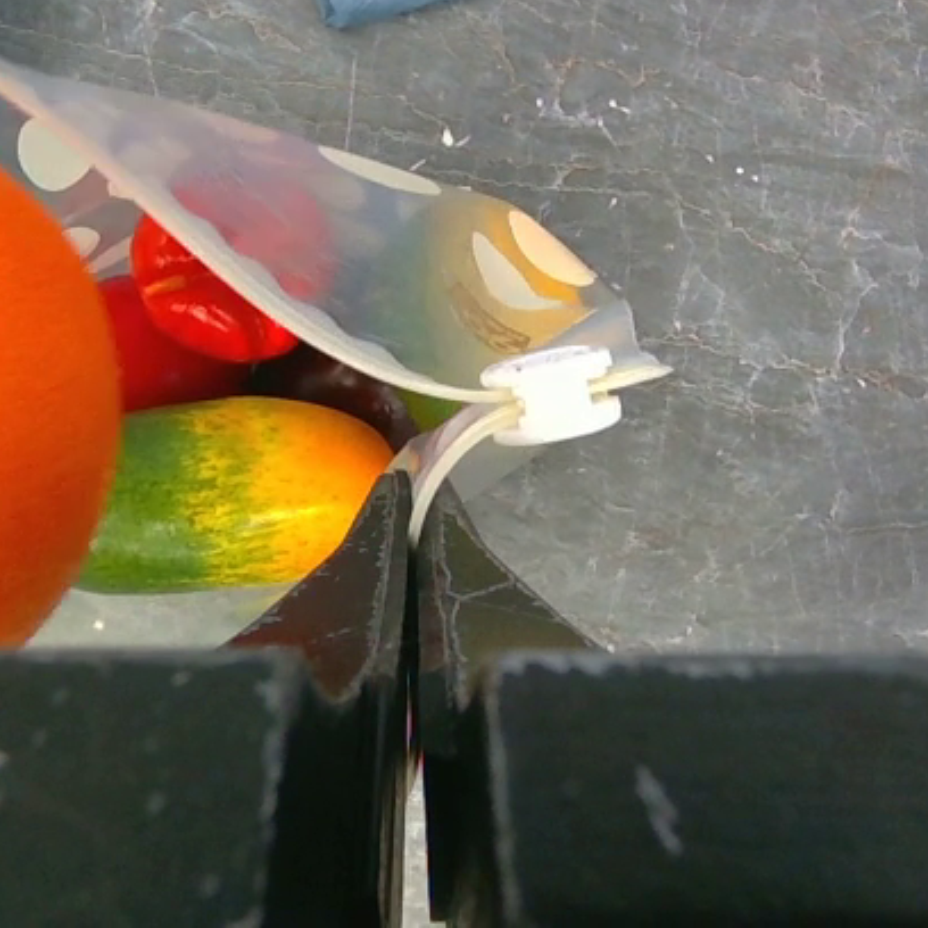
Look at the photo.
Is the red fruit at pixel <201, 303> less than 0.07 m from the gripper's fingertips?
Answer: no
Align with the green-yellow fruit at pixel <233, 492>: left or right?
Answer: left
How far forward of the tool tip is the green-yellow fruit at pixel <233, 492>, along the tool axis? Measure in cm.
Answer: 5.0
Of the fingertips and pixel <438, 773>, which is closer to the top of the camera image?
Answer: the fingertips
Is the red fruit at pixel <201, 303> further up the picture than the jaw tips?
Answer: yes
